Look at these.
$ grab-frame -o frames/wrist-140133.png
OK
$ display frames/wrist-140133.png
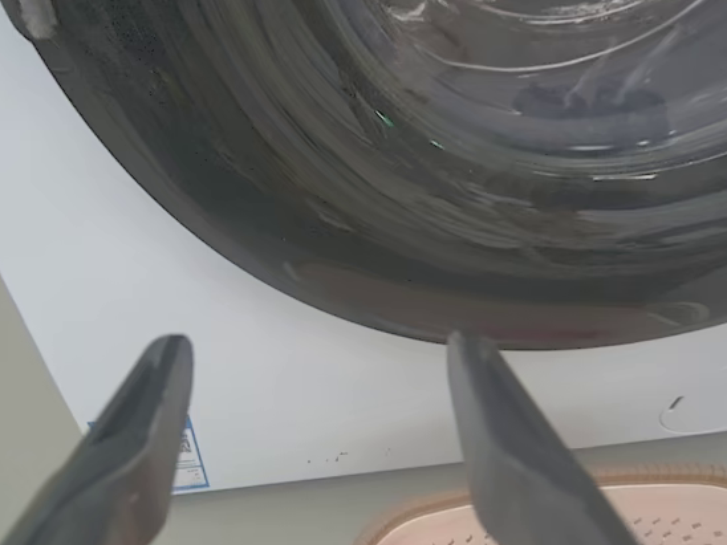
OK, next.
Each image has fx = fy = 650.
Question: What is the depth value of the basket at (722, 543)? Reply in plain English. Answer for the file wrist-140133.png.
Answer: About 42.9 centimetres from the camera.

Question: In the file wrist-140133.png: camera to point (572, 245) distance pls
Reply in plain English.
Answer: Close to 34.6 centimetres.

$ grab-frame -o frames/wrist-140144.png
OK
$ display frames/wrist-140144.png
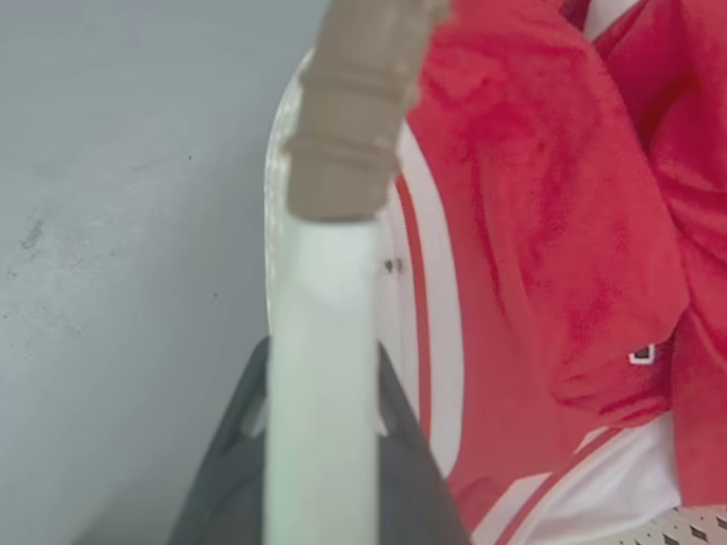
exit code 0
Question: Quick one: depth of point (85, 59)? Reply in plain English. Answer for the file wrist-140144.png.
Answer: About 40.0 centimetres.

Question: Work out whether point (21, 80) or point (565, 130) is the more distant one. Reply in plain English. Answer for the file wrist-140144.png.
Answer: Looks like point (21, 80).

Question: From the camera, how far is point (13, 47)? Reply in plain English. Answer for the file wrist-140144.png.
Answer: The depth is 39.3 centimetres.

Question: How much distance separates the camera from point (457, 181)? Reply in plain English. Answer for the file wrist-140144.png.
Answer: I'd say 22.0 centimetres.

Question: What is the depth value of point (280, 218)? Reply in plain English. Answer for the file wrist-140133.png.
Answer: Roughly 29.8 centimetres.

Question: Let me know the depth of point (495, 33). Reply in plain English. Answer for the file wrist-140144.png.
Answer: Close to 21.3 centimetres.

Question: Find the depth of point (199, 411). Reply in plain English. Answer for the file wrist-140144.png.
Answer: It's 42.0 centimetres away.

